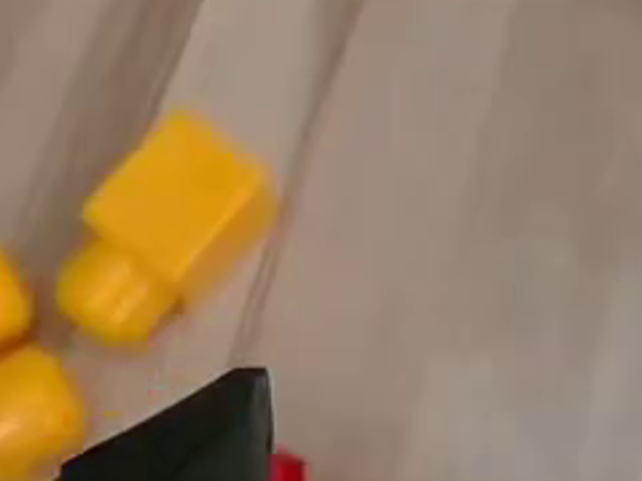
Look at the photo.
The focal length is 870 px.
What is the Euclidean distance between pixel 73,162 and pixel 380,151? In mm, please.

90

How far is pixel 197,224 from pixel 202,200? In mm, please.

7

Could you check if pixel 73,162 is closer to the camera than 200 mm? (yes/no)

no

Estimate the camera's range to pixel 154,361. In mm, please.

243

